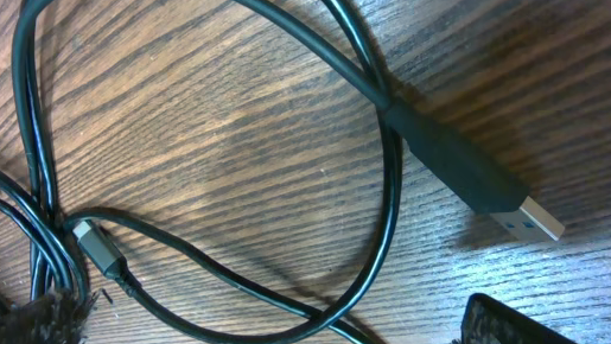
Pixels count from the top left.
<question>If the robot grabbed the small silver plug at (x=97, y=249) when it meant to grab the USB plug at (x=471, y=178), did it err to the right or left?</question>
<answer>left</answer>
<question>Would shifting the gripper to the left, as the camera sees it, shrink its sideways misalignment with the USB plug at (x=471, y=178)?</question>
<answer>no</answer>
